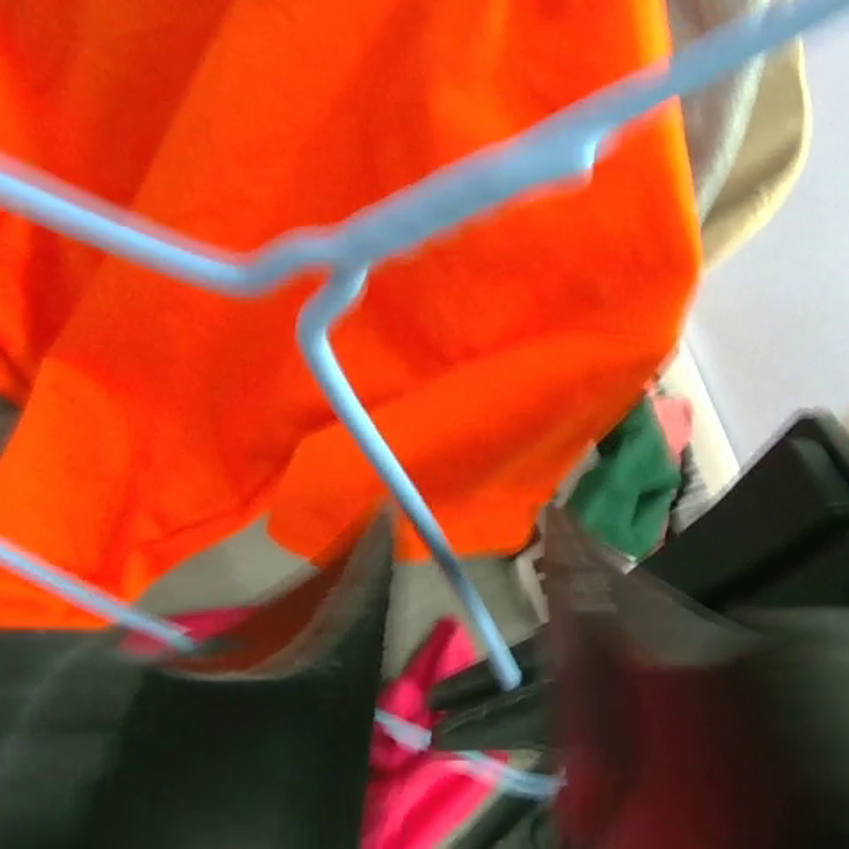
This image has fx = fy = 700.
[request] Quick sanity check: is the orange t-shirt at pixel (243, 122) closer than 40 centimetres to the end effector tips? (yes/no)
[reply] Yes.
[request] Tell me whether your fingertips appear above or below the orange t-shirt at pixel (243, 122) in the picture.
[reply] Below.
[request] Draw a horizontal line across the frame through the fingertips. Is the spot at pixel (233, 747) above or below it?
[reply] Below.
